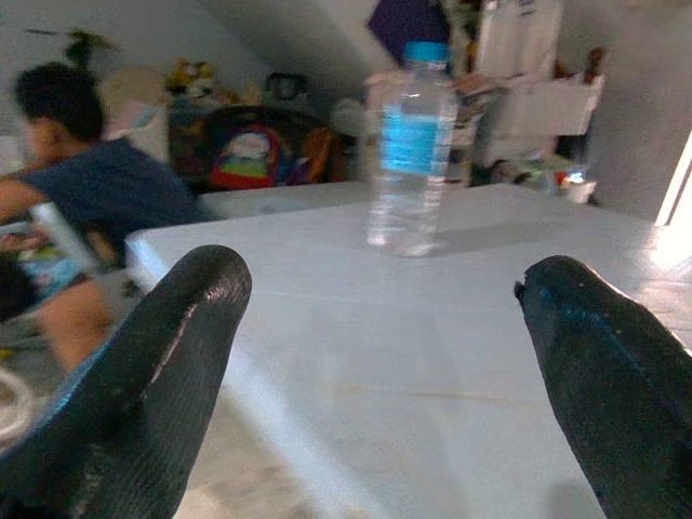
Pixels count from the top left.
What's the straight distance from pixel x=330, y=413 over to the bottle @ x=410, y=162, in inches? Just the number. 10.6
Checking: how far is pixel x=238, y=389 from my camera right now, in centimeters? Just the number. 25.9
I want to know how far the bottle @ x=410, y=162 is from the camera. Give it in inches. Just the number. 16.9
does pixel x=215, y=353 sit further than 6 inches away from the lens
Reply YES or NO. NO
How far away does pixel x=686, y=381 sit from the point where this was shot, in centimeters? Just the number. 6.1
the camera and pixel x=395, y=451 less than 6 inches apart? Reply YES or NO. NO
